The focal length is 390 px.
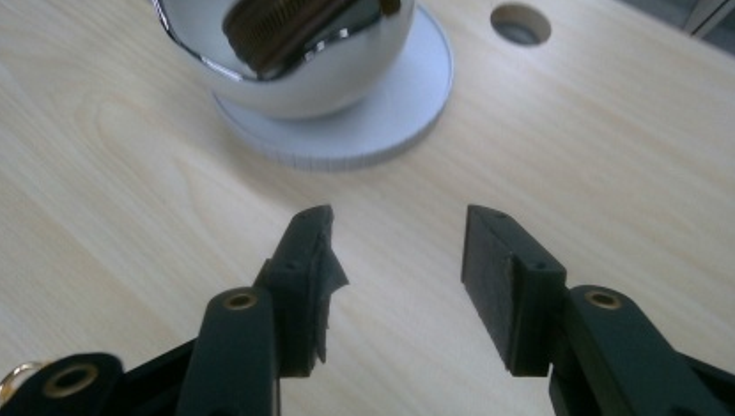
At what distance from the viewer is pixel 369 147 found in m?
0.23

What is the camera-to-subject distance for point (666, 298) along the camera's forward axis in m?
0.21

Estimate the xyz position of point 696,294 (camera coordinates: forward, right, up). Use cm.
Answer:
(21.5, 18.4, -4.8)

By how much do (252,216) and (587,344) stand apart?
0.19 metres

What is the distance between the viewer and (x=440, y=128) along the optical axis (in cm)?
25.5

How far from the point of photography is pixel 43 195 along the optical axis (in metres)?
0.22

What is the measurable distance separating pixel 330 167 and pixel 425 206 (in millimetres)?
62

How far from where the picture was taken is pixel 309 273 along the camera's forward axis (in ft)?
0.24

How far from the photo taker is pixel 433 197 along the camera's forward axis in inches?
9.17

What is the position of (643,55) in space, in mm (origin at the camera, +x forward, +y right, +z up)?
(291, 209, 115)

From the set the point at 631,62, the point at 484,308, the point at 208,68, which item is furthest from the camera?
the point at 631,62

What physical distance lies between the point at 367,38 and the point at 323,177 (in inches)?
3.46

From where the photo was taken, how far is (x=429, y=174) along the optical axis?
0.785 feet

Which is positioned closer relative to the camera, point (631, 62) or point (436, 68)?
point (436, 68)

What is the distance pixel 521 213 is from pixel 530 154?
0.04 metres

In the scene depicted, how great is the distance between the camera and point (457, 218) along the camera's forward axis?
0.23 meters

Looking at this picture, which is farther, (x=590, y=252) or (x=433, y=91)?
(x=433, y=91)

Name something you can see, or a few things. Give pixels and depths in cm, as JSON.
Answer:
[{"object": "bowl", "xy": [298, 84], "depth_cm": 17.9}]
